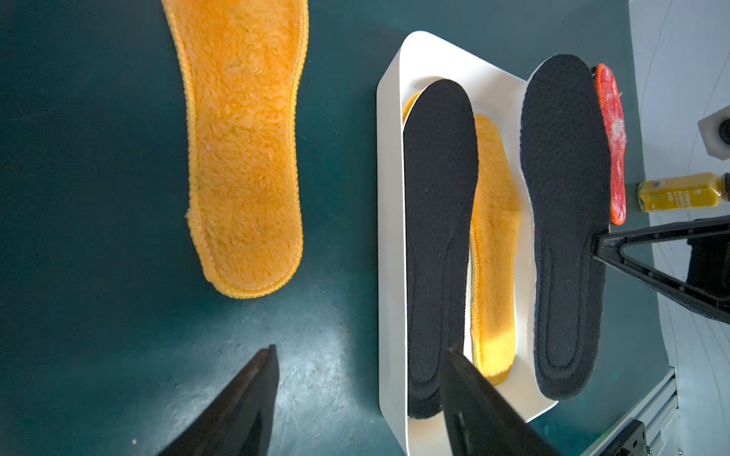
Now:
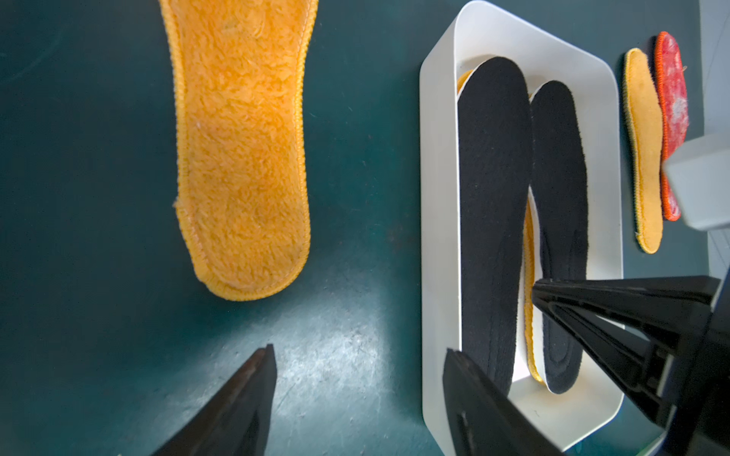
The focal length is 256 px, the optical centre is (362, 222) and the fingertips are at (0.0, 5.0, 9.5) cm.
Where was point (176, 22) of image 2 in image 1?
[189, 63]
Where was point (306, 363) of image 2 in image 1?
[300, 355]
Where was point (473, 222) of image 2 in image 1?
[423, 221]
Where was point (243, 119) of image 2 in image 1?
[245, 142]
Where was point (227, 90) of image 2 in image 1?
[232, 118]
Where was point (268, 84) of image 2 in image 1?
[267, 113]
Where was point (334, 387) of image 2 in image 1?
[325, 376]
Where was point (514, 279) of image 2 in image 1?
[462, 275]
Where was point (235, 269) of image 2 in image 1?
[238, 270]
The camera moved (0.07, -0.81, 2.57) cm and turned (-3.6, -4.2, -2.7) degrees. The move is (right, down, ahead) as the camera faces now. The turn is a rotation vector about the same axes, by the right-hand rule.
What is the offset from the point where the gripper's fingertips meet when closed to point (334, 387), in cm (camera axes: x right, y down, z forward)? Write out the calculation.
Same point in image 1: (325, 376)
Lens distortion: small
Corrected for the turn = (325, 376) rotated by (3.6, 4.2, 2.7) degrees = (338, 352)
Disparity in y = 352 - 387 = -35 px
Pixels from centre = 352 - 222 = 130 px
Depth = (focal length * move down - pixels from centre * move ahead) / disparity = (256 * (-0.81) - 130 * 2.57) / (-35) = (-207.36 - 334.1) / (-35) = -541.46 / (-35) = 15.5 cm
Right of the camera: about -1.7 cm
Down from the camera: about 9.4 cm
From the fingertips = (right, down, depth) - fingertips = (-1.7, 9.4, 15.5) - (0.0, 5.0, 9.5) = (-1.7, 4.4, 6.0) cm
Between the fingers? no
